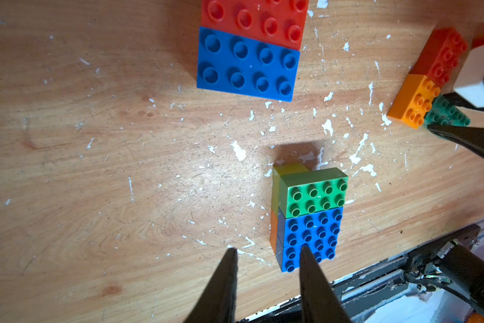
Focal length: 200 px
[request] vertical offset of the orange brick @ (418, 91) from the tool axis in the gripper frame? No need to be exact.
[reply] Up 4 centimetres.
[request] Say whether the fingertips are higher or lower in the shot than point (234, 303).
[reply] Higher.
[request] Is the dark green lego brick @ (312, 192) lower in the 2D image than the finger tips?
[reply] No.
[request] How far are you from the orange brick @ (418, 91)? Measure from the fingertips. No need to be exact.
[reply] 22 centimetres.
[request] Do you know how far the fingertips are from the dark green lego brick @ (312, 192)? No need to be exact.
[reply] 9 centimetres.
